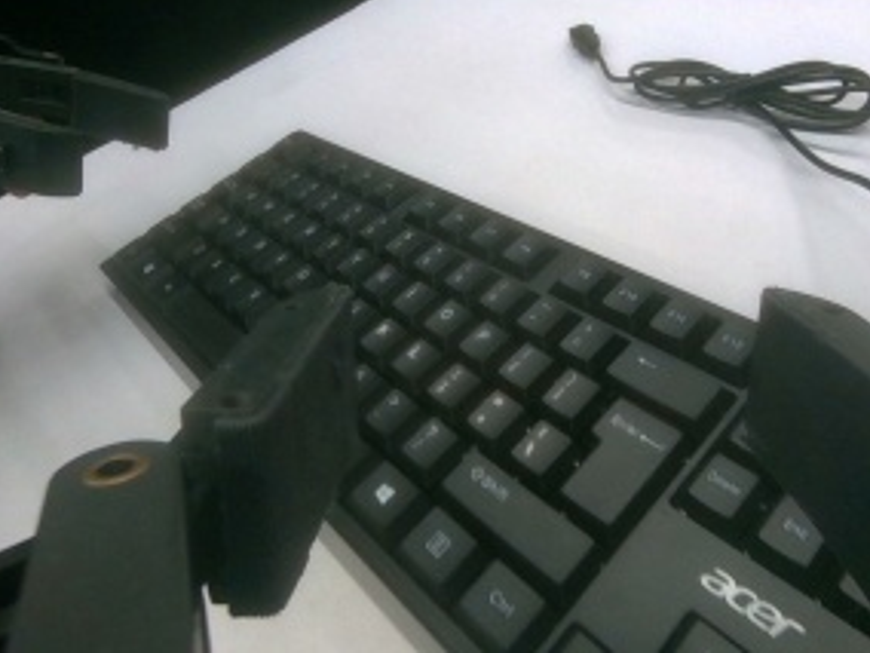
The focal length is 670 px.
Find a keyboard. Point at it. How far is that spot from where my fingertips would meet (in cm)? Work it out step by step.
Where the fingertips would meet: at (544, 324), depth ≈ 11.2 cm
Keyboard: at (562, 507), depth ≈ 17.8 cm
Ahead = object depth - fingertip depth = 17.8 - 11.2 = 6.6 cm
Right of the fingertips ≈ 1.0 cm
Down from the fingertips ≈ 5.3 cm
Distance = √(ahead² + right² + down²) = √(6.6² + 1.0² + 5.3²) = 8.5 cm
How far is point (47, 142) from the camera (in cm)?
22.2
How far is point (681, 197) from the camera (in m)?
0.287
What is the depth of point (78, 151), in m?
0.229
